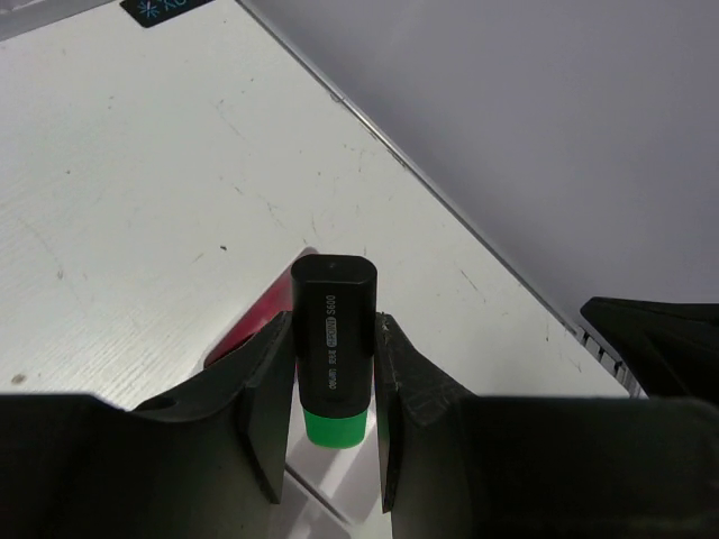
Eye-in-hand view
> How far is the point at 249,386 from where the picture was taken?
About 8.4 centimetres.
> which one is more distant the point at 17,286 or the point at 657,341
The point at 17,286.
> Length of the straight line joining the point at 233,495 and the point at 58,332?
About 29.2 centimetres.
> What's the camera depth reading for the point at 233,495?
About 7.0 centimetres.
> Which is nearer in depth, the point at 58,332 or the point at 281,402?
The point at 281,402.
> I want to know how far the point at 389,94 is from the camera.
About 51.6 centimetres.
